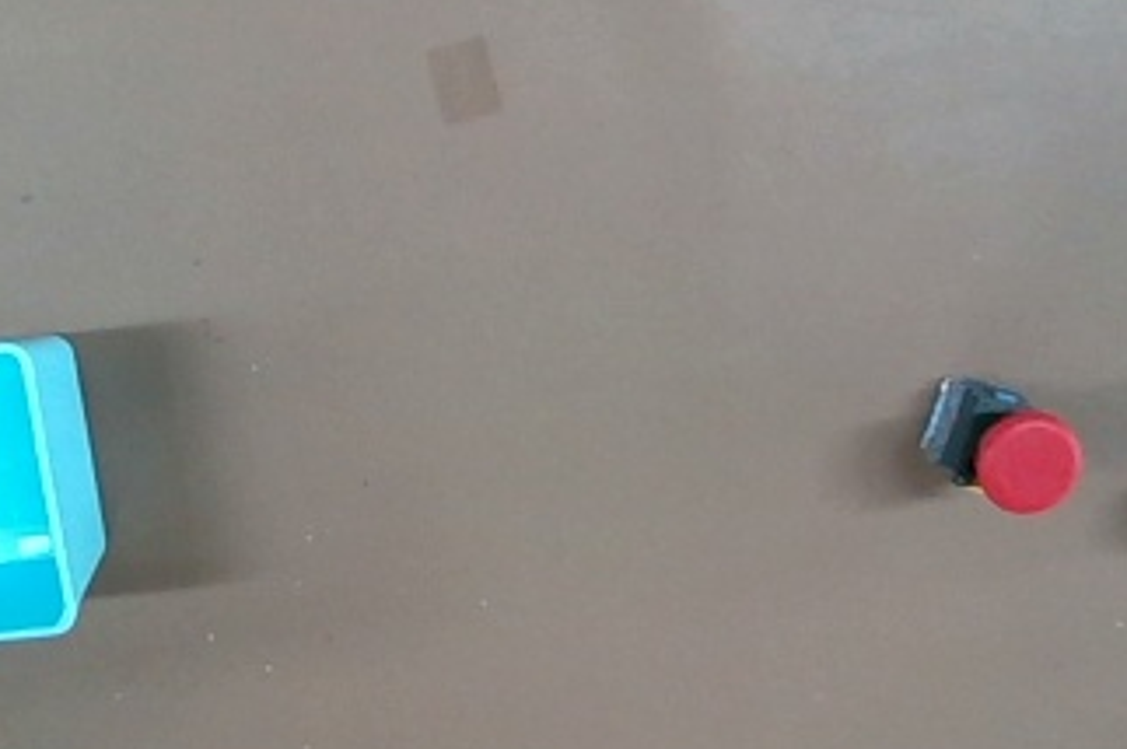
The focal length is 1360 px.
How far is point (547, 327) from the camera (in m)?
0.550
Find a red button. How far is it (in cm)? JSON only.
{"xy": [1030, 453], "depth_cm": 49.6}
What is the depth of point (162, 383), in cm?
54.6
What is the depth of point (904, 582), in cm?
58.1
